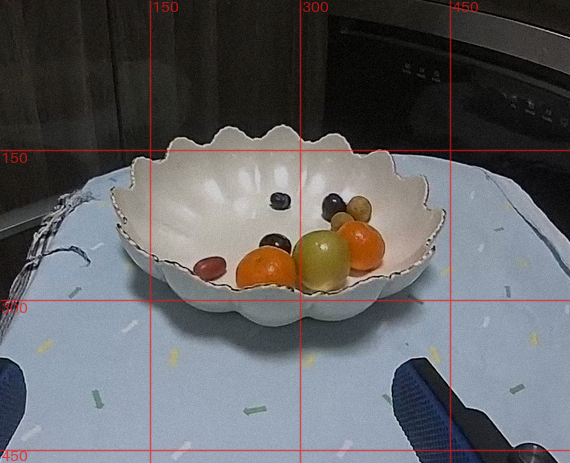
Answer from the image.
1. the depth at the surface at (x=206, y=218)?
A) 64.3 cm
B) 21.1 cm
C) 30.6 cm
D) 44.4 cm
D)
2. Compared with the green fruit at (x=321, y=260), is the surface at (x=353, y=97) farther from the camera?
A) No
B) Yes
B)
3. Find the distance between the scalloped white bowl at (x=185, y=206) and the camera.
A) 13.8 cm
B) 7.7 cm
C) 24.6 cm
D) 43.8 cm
D)
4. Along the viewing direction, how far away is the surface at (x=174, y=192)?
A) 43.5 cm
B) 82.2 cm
A)
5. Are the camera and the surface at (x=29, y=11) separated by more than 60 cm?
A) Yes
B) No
B)
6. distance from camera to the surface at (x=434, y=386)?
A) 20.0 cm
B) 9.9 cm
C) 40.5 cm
B)
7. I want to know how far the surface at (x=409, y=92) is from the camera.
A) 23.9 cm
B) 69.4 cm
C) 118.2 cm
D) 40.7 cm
B)
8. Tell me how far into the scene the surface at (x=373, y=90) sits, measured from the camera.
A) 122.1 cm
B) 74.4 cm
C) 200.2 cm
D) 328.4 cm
B)
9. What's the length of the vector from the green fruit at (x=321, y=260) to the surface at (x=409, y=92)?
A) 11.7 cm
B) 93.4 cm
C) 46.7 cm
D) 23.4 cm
C)
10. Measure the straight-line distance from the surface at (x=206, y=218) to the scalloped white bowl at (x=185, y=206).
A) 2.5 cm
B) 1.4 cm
A)
